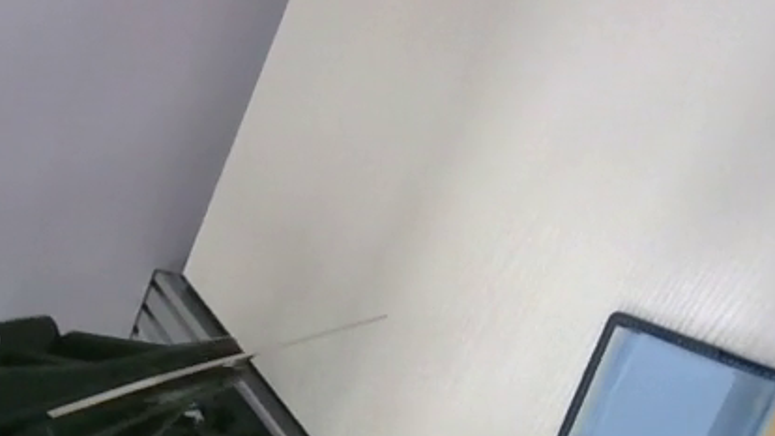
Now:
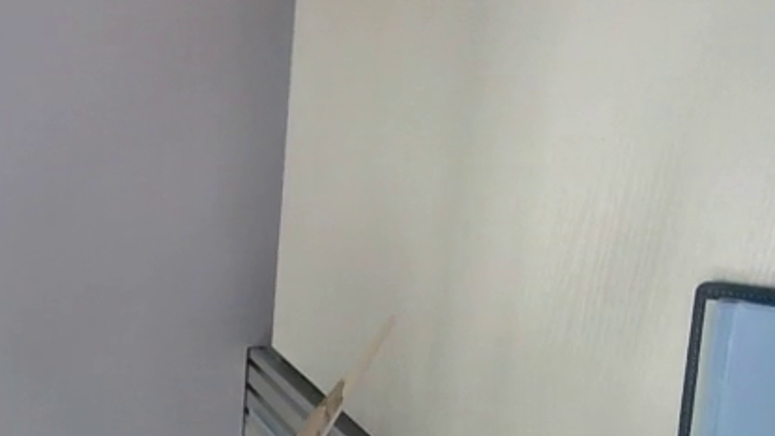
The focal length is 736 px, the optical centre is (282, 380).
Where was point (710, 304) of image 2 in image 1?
[618, 330]
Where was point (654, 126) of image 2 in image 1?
[613, 173]
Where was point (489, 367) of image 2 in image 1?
[404, 341]
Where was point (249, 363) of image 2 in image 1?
[152, 285]
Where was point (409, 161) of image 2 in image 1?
[379, 138]
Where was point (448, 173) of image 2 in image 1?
[415, 159]
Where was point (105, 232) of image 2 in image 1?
[50, 110]
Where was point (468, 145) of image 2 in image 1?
[443, 140]
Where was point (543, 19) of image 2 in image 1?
[545, 52]
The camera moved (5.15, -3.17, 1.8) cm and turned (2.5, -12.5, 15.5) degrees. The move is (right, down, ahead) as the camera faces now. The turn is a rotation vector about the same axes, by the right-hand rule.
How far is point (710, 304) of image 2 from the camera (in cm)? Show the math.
Same point in image 1: (618, 330)
Lens distortion: small
Without the rotation = (618, 330) rotated by (-2.5, 12.5, -15.5) degrees = (807, 235)
Shift in x = 807 - 710 = 97 px
Pixels from centre = 807 - 282 = 525 px
Depth = (focal length * move right - pixels from centre * move ahead) / shift = (736 * 5.15 - 525 * 1.8) / 97 = (3790.4 - 945) / 97 = 2845.4 / 97 = 29.3 cm
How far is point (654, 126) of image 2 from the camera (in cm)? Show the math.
Same point in image 1: (613, 173)
Lens distortion: small
Without the rotation = (613, 173) rotated by (-2.5, 12.5, -15.5) degrees = (746, 71)
Shift in x = 746 - 654 = 92 px
Pixels from centre = 746 - 282 = 464 px
Depth = (focal length * move right - pixels from centre * move ahead) / shift = (736 * 5.15 - 464 * 1.8) / 92 = (3790.4 - 835.2) / 92 = 2955.2 / 92 = 32.1 cm
